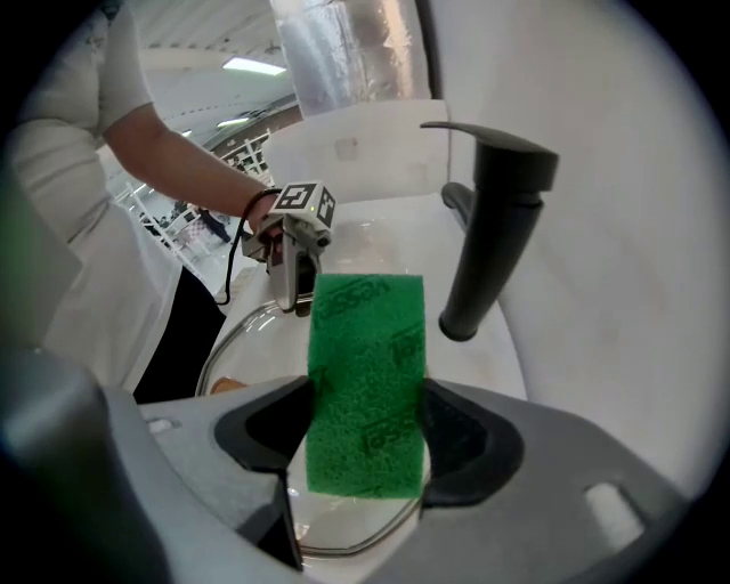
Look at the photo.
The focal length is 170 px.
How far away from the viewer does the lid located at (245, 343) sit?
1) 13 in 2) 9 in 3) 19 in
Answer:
2) 9 in
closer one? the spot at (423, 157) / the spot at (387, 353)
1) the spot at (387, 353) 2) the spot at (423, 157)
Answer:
1) the spot at (387, 353)
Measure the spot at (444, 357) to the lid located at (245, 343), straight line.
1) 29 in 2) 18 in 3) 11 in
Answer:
3) 11 in
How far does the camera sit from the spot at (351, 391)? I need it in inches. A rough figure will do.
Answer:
3 in
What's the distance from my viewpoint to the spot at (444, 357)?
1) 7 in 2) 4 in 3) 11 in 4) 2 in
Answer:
1) 7 in
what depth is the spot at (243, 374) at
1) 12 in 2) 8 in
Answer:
2) 8 in
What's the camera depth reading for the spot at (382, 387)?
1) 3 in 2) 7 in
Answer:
1) 3 in
